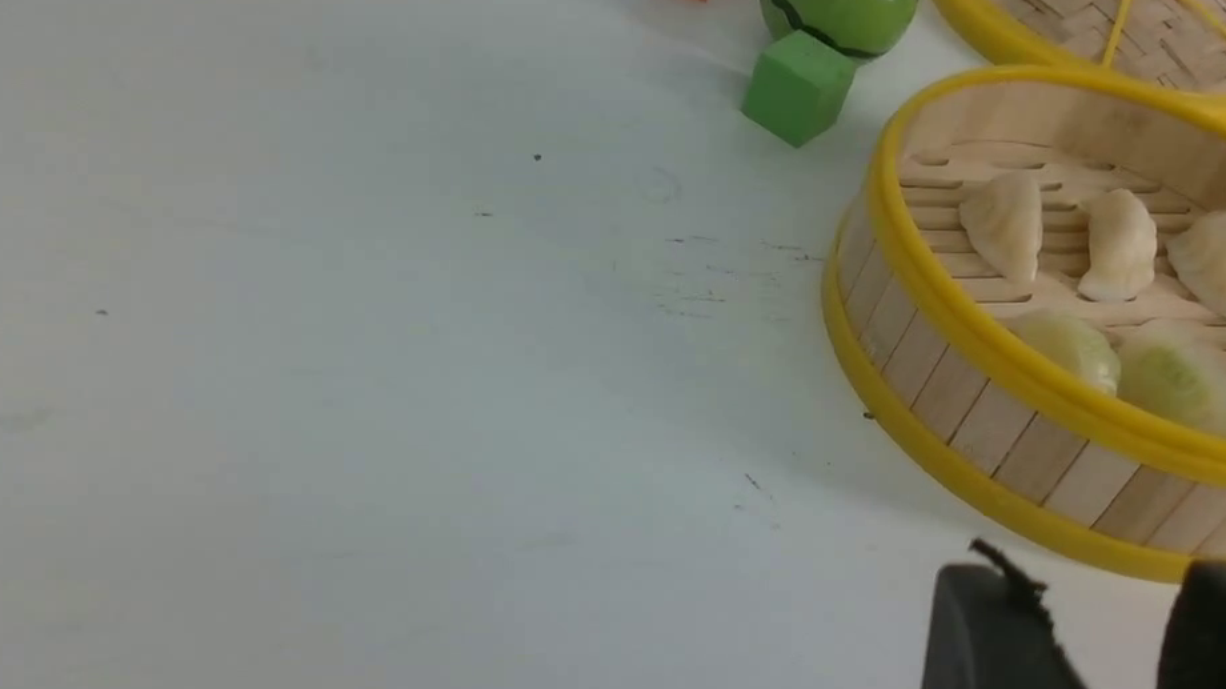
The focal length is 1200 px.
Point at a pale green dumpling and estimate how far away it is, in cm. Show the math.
Position in the image: (1056, 332)
Endpoints: (1026, 314), (1119, 373)
Size in the image = sqrt((1119 - 1026)^2 + (373 - 314)^2) = 110 px
Physical size ≈ 3.9 cm
Distance from the camera = focal length * physical size / size in the image = 1200 * 3.9 / 110 = 42.5 cm
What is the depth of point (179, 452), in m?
0.38
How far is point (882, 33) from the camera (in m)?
0.58
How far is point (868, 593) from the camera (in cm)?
39.5
